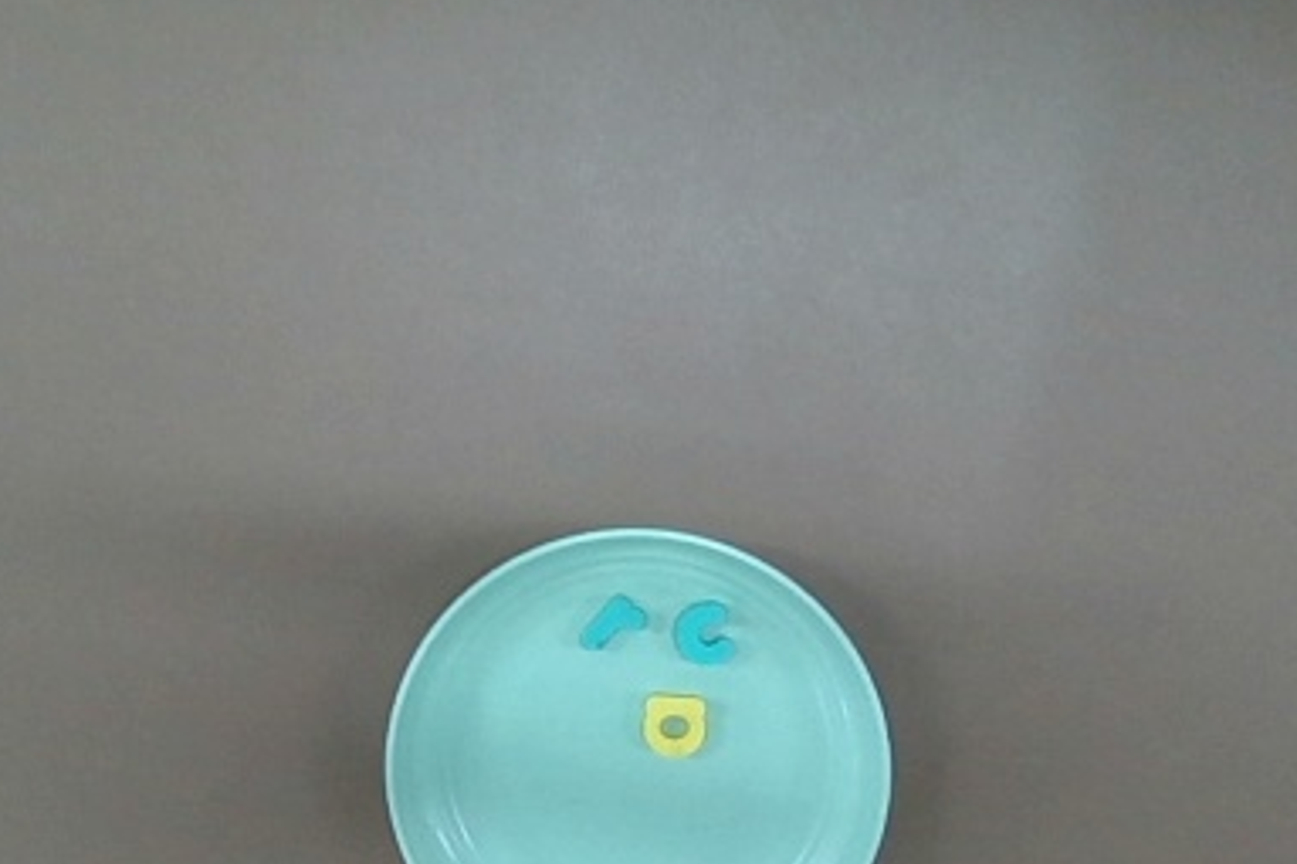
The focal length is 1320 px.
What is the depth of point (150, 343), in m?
0.521
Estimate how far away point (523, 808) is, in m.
0.542
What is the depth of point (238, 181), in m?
0.507
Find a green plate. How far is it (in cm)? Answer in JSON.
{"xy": [634, 750], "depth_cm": 53.6}
